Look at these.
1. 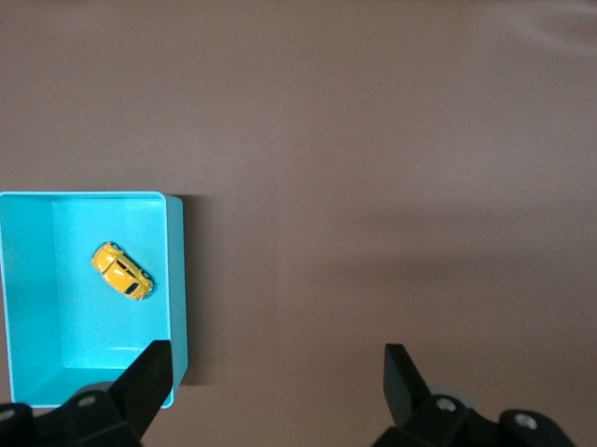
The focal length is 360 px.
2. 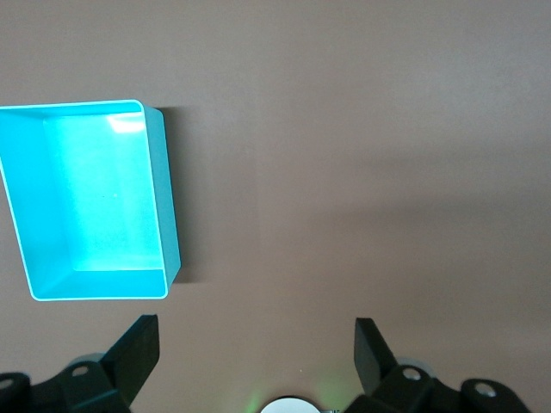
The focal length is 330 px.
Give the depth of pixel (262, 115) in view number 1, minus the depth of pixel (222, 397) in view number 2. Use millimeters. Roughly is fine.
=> -129
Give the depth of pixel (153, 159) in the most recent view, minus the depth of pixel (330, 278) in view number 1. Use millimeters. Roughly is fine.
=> -87
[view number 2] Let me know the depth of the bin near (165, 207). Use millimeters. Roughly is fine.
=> 577
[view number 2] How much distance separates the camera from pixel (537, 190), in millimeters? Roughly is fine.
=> 594
